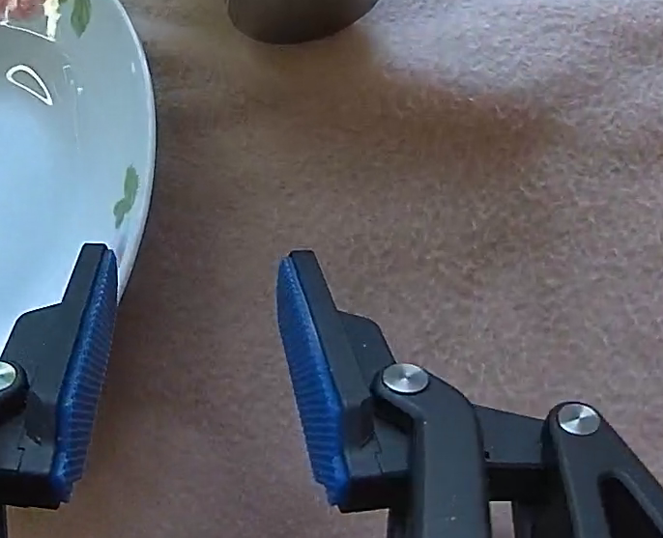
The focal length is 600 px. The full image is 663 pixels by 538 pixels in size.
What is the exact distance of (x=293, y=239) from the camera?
160mm

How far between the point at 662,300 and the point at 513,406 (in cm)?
4.6

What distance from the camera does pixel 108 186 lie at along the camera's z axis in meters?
0.155

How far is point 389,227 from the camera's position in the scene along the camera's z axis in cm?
15.5

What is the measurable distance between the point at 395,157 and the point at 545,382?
0.071 meters

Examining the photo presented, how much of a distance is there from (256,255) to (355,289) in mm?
28

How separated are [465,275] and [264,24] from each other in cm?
8.7

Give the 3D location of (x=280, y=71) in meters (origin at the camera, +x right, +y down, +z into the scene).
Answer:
(-0.014, -0.056, 0.164)

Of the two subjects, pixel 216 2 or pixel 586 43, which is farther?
pixel 216 2

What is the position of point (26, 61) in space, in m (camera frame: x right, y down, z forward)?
(-0.103, -0.069, 0.175)

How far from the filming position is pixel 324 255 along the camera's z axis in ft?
0.518

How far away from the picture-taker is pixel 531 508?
8.4 cm

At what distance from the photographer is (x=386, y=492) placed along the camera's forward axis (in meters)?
0.079

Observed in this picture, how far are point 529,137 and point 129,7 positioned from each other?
0.137 m

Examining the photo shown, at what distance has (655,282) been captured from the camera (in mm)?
141

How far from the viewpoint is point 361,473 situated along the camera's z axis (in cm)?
7.8

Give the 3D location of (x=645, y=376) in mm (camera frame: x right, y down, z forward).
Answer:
(82, 32, 139)

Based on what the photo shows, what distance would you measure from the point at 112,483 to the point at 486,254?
0.120 m

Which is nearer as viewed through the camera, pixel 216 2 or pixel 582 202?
pixel 582 202

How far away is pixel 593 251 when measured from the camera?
0.145m

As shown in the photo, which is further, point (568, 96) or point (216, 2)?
point (216, 2)
